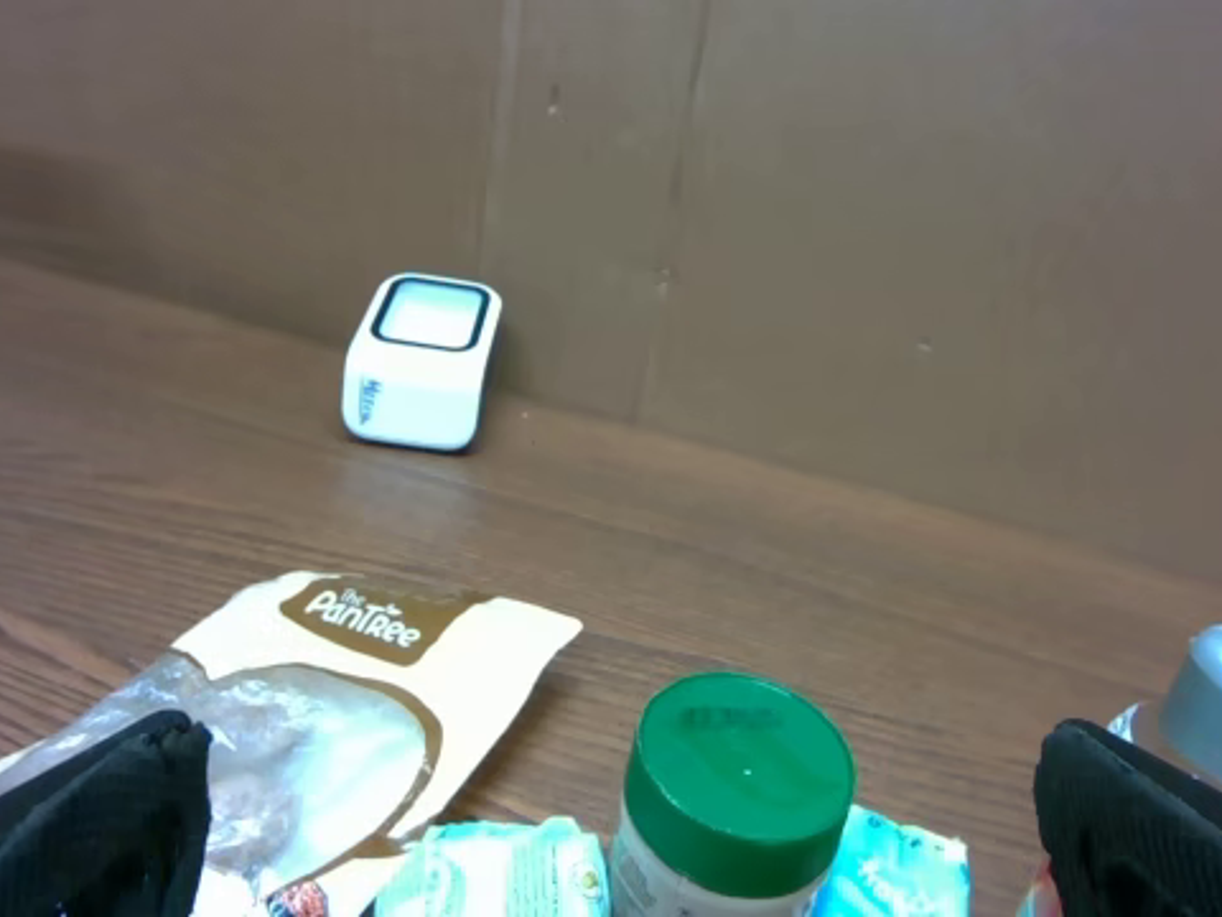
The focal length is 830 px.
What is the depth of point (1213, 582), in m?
0.568
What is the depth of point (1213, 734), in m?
0.180
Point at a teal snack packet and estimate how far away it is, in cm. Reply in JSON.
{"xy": [899, 874], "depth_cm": 27.6}
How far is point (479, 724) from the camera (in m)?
0.302
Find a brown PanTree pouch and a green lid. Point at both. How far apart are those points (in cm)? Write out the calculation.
Brown PanTree pouch: at (352, 678), depth ~ 31.0 cm
Green lid: at (742, 775), depth ~ 23.0 cm
Gap across the image ~ 13.7 cm
Depth gap = 31.0 - 23.0 = 8.0 cm
Total distance = sqrt(gap across the image**2 + depth gap**2) = sqrt(13.7**2 + 8.0**2) = 15.9 cm
